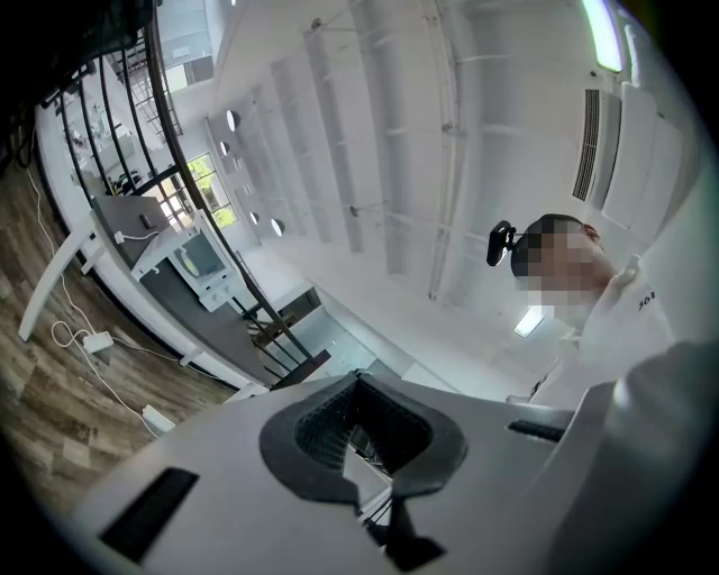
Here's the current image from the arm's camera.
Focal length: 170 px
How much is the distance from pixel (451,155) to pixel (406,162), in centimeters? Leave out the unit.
86
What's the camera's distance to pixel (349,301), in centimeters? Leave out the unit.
387
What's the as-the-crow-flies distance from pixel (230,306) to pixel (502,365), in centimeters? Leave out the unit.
388
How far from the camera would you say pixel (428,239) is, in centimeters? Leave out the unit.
284
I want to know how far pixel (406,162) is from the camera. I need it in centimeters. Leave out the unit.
236
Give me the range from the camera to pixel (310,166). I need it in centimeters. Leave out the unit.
399
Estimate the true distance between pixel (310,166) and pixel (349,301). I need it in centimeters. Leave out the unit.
383
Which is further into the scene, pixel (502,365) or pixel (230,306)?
pixel (502,365)
